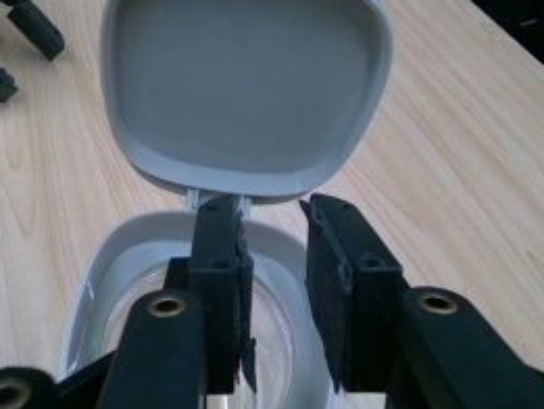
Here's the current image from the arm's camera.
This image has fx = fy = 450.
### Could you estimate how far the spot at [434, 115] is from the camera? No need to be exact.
15 in

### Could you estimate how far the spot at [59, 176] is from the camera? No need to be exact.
10 in

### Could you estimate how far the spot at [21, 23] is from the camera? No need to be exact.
12 in

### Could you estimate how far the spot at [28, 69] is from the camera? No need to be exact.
12 in

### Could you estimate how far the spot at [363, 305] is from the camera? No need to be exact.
3 in

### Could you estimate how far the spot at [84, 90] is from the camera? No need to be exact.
12 in

